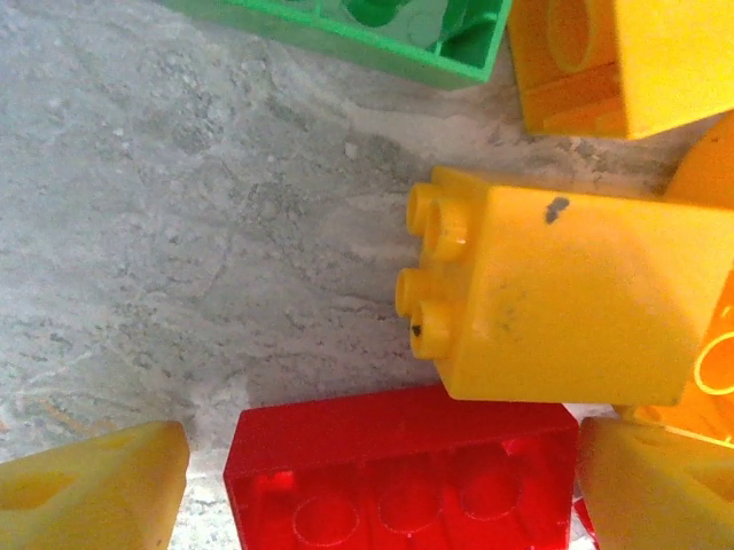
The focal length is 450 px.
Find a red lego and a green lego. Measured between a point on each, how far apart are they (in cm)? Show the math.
Red lego: at (414, 469), depth ≈ 8.3 cm
Green lego: at (437, 29), depth ≈ 7.8 cm
Gap across the image ≈ 7.9 cm
Depth gap = 8.3 − 7.8 = 0.5 cm
Total distance = √(gap across the image² + depth gap²) = √(7.9² + 0.5²) = 7.9 cm
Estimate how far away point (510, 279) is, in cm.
6.1
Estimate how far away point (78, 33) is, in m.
0.07
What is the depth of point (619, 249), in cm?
6.1
